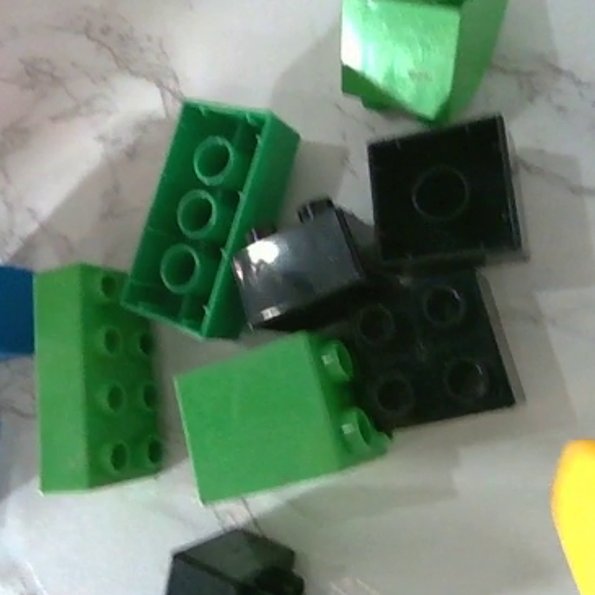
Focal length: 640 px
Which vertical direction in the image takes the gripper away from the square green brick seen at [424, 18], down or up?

down

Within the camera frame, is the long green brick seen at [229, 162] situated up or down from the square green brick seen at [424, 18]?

down

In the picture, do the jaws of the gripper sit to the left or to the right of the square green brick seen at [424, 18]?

left

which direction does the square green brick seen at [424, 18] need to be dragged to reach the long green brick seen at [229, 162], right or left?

left

